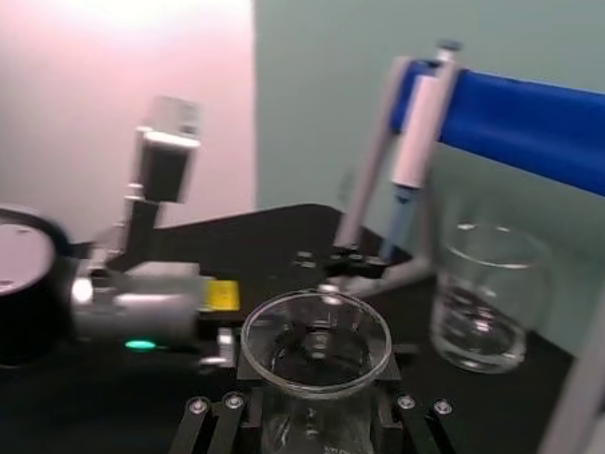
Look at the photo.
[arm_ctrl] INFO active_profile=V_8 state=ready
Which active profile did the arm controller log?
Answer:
V_8
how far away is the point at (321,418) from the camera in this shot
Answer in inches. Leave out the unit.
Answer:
6.0
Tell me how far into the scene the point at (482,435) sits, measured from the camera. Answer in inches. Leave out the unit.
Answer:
17.0
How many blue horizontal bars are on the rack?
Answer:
There is one blue bar.
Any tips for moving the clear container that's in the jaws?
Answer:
Grip it gently and keep it upright, since it could crack or spill if squeezed or tipped.
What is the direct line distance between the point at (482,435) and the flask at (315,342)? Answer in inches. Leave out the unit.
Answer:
12.5
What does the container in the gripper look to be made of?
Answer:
It looks like clear glass, or possibly a clear plastic.
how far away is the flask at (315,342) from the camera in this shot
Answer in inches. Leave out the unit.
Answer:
7.0
